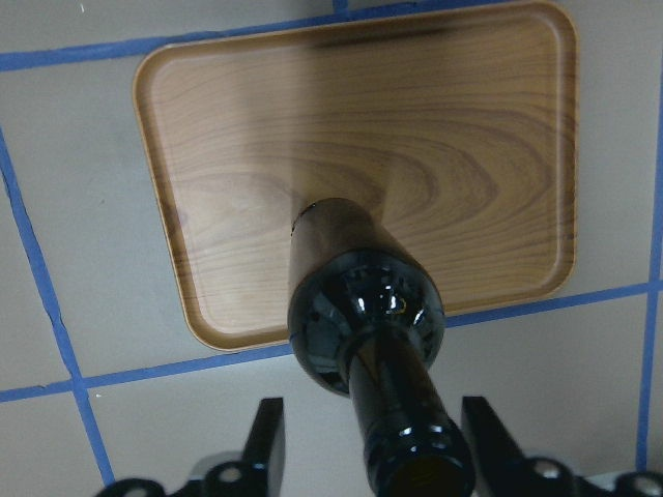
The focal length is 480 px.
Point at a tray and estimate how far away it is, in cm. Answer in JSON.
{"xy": [433, 119], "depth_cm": 35.0}
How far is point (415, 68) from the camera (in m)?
0.339
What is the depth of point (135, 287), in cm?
36.2
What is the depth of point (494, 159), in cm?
36.4
